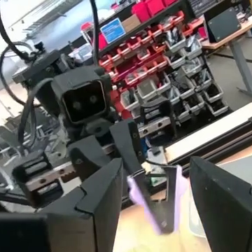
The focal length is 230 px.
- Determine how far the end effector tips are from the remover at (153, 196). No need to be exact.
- around 0.08m
